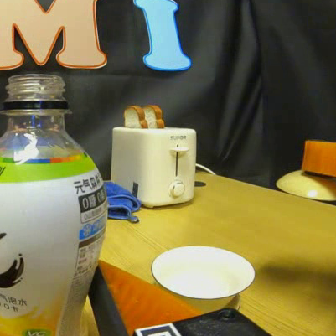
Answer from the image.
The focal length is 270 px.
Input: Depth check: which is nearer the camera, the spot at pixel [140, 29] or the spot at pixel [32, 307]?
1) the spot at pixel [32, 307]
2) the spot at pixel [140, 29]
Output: 1
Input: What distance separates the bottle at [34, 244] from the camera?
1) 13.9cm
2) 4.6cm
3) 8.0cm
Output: 3
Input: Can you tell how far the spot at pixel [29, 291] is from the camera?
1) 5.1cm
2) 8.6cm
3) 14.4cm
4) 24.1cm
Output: 2
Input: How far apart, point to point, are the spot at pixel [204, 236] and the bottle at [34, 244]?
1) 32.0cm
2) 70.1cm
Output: 1
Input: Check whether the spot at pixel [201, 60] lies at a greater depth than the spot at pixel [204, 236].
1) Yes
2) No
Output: 1
